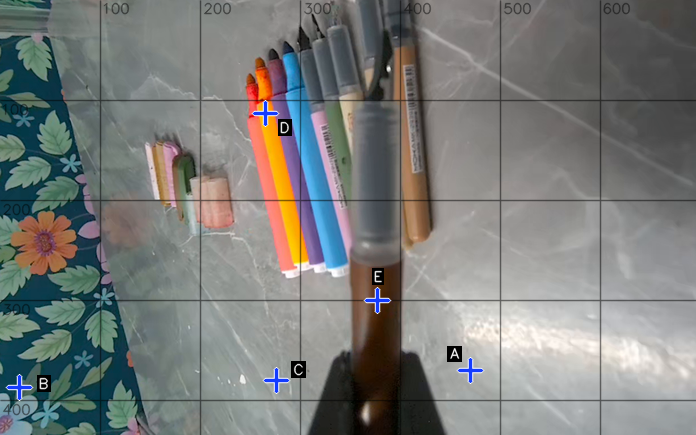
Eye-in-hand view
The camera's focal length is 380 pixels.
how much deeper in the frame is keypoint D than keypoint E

14.6 centimetres

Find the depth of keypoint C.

33.6 centimetres

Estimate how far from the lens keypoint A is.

18.3 centimetres

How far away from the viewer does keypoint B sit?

74.1 centimetres

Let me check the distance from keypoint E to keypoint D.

17.2 centimetres

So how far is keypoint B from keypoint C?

66.2 centimetres

